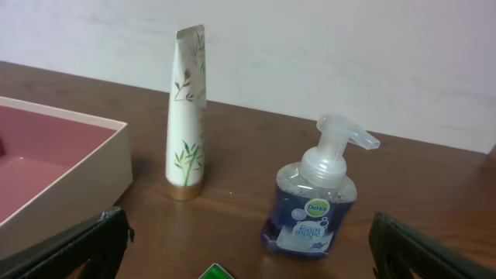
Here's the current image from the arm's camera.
Passing an item from the spot of the tube to the spot of the pump bottle located at (314, 209), which image direction does it move: left or right?
right
Suppose the picture is reflected across a vertical line. Would the pump bottle located at (314, 209) then sit to the right or left of the tube?
left
